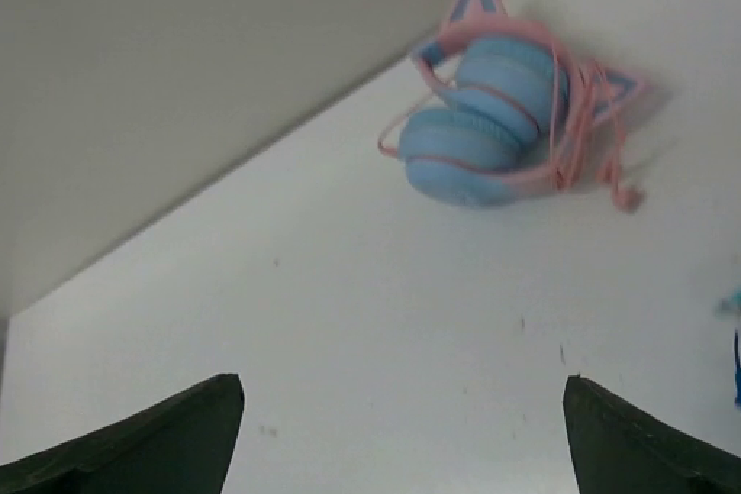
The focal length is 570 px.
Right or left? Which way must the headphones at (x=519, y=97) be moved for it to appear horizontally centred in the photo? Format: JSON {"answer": "left"}
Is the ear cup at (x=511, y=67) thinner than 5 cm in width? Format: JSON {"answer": false}
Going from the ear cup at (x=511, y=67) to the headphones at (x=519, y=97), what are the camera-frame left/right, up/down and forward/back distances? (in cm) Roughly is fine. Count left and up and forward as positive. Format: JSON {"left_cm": -1, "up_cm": -2, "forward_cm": 0}
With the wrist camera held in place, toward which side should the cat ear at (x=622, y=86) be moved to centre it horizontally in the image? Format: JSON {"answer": "left"}
